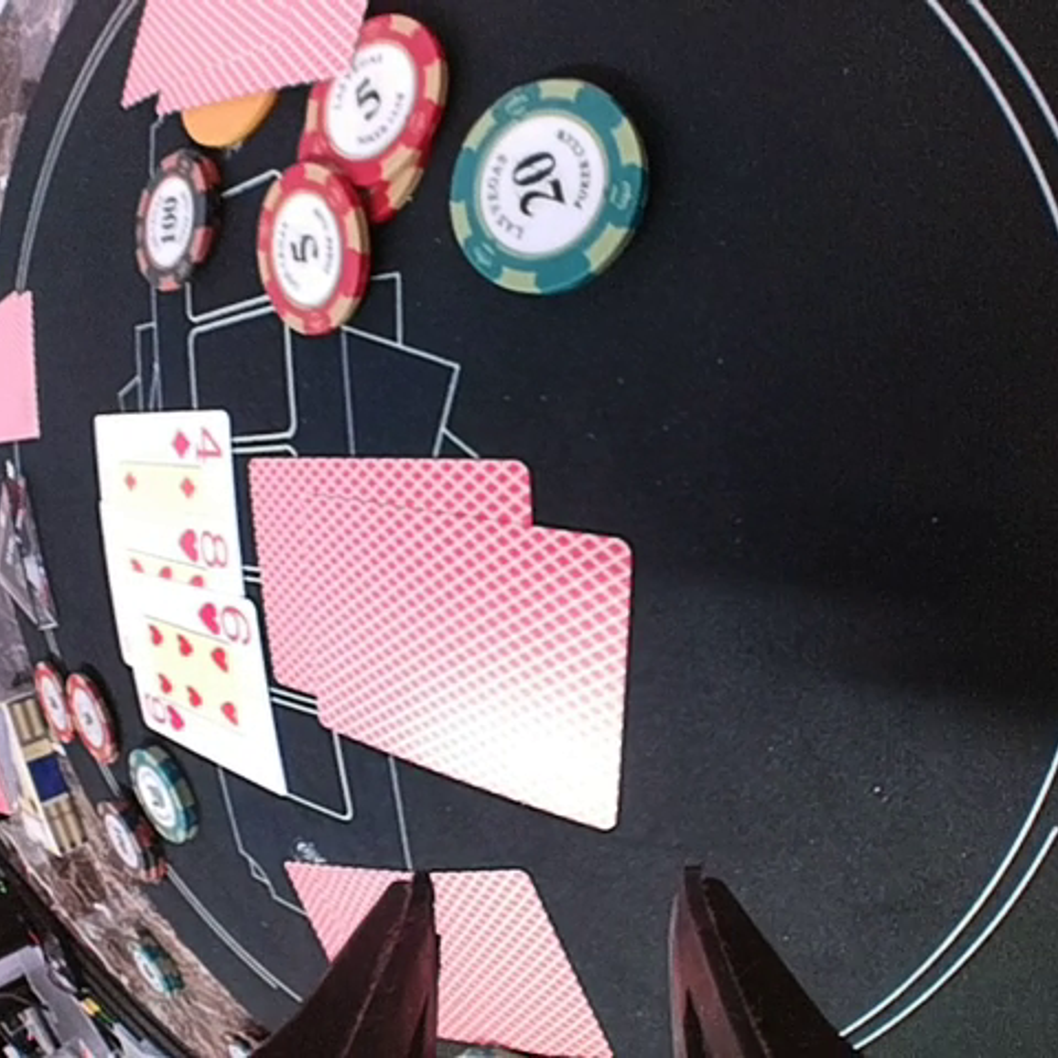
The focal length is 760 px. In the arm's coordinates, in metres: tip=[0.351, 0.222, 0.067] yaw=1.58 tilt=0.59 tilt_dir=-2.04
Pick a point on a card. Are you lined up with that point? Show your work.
Card: pixel (457, 644)
Going straight down, the gripper lands at: (694, 759)
Gap right in the image ≈ -0.055 m
Gap up in the image ≈ 0.015 m
Image right, in the arm's axes = (cos(yaw), sin(yaw)) = (cos(1.58), sin(1.58)) = (-0.009, 1.000)
Image up, in the arm's axes = (-sin(yaw), cos(yaw)) = (-1.000, -0.009)
Move = gap right · image right + gap up · image up = -0.055 · (-0.009, 1.000) + 0.015 · (-1.000, -0.009) = (-0.015, -0.055) m
Goal = tip + move = (0.351, 0.222) + (-0.015, -0.055) = (0.336, 0.167) m
Distance to move = √((-0.015)² + (-0.055)²) = 0.057 m
Lined up (within 0.02 m)? 0.057 ≥ 0.02, so no
